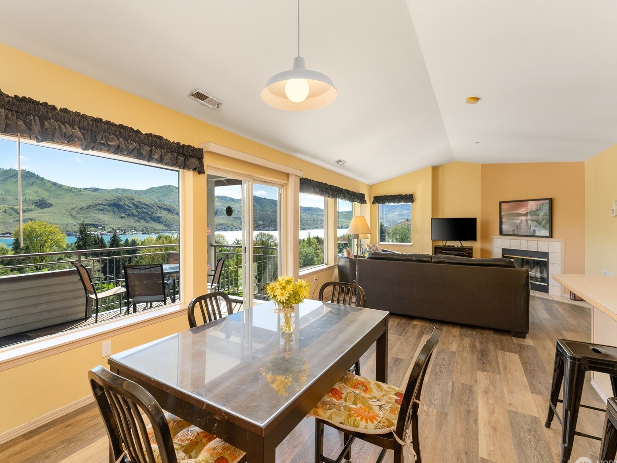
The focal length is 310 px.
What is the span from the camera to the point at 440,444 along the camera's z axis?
75.0 inches

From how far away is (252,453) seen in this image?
2.98 ft

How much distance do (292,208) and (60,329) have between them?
10.0 feet

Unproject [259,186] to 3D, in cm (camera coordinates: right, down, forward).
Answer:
(-67, -59, 410)

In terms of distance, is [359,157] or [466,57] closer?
[466,57]

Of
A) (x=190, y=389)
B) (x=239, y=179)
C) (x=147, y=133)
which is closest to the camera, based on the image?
(x=190, y=389)

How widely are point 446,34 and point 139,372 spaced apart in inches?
117

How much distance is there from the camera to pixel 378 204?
789cm

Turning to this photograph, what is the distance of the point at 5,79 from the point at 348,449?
2892 mm

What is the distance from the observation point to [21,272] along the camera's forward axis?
2.74 m

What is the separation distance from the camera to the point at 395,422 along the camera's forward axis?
4.37ft

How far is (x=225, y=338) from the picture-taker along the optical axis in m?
1.55

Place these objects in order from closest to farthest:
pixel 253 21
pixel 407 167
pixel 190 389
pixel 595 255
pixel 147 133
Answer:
1. pixel 190 389
2. pixel 253 21
3. pixel 147 133
4. pixel 595 255
5. pixel 407 167

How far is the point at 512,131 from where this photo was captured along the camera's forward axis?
15.3 feet

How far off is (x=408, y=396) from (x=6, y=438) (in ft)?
7.64

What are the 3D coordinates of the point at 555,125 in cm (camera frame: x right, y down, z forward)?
(309, -133, 420)

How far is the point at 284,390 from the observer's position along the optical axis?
107 cm

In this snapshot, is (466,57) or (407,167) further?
(407,167)

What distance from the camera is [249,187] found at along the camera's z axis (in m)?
3.88

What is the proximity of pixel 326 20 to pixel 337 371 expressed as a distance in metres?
2.17

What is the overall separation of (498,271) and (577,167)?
3.75 m

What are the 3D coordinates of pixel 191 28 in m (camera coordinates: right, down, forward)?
(-0.74, -1.27, 1.94)

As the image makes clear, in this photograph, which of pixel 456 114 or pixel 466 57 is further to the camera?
pixel 456 114
